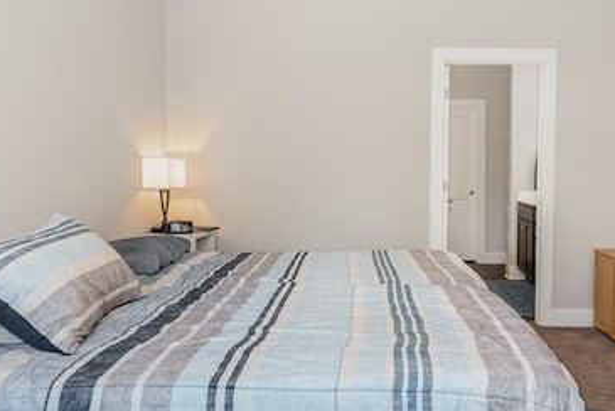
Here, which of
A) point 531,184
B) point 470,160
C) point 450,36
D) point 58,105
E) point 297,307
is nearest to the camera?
point 297,307

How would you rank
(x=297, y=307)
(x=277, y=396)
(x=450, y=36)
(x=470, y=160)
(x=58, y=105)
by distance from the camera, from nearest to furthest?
1. (x=277, y=396)
2. (x=297, y=307)
3. (x=58, y=105)
4. (x=450, y=36)
5. (x=470, y=160)

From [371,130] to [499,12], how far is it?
4.26ft

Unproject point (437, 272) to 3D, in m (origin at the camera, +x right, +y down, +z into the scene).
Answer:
(0.63, 0.32, 2.32)

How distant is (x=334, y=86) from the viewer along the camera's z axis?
3.68m

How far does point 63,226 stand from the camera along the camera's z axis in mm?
1972

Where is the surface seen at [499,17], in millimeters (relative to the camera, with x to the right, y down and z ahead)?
(1432, -1402, 3434)

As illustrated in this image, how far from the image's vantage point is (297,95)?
147 inches

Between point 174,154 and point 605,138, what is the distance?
10.7ft

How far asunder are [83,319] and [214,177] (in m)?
2.31

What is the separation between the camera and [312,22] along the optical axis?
3.65 metres

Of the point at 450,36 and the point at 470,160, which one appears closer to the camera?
the point at 450,36

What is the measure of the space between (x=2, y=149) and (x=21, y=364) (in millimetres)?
1192

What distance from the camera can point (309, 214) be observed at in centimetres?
381

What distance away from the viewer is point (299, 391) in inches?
48.6

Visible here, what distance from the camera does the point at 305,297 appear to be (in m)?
1.98

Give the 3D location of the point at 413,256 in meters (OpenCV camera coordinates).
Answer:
(0.61, 0.29, 2.74)

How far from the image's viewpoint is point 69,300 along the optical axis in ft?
5.29

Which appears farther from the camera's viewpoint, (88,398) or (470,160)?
(470,160)

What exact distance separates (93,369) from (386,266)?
1.45 m

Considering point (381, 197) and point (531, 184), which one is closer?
point (381, 197)

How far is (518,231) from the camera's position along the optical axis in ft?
16.7

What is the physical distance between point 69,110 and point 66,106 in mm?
32
